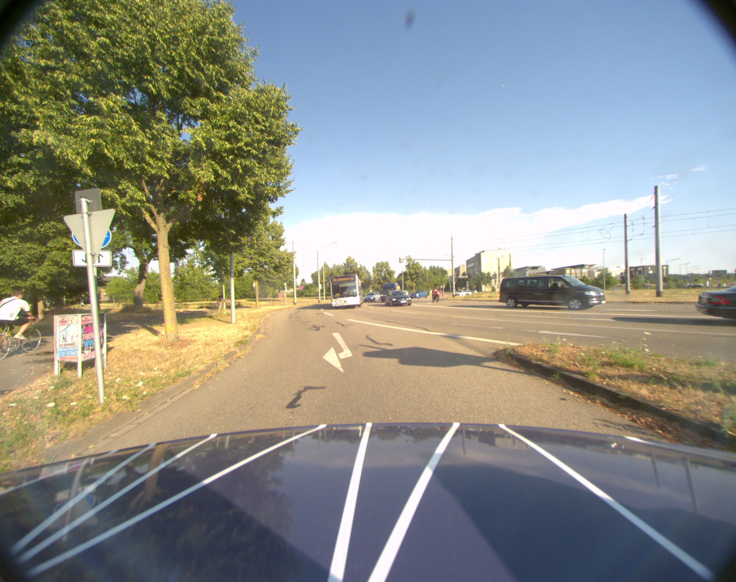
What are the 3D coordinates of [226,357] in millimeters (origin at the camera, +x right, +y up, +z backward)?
(-3676, -1630, -6638)

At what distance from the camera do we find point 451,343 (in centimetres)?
751

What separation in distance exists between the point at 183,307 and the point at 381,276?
39.4 m

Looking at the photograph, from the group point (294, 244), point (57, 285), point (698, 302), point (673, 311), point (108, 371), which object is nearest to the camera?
point (108, 371)

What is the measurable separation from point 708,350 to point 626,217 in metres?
30.8

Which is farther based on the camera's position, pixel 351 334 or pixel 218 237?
pixel 218 237

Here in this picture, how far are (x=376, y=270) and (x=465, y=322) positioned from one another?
52.4m

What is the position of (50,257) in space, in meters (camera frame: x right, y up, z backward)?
(-19.11, 2.18, -15.49)

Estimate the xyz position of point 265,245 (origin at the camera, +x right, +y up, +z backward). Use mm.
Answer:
(-9841, 4521, -24413)

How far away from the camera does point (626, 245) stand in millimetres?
27503

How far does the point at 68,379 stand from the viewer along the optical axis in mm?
5297

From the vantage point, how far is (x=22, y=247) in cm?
1320

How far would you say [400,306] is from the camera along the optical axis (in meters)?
22.5

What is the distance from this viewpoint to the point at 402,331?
9.74m

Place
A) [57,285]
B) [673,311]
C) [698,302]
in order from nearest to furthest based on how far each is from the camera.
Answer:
[698,302], [673,311], [57,285]

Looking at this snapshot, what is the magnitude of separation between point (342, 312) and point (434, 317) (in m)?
8.28

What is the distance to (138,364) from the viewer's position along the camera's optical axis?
6385mm

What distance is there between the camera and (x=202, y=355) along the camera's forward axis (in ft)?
23.3

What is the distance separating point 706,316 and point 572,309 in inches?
251

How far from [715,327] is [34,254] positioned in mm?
28487

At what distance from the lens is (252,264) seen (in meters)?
24.5

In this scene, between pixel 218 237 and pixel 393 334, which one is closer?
pixel 393 334
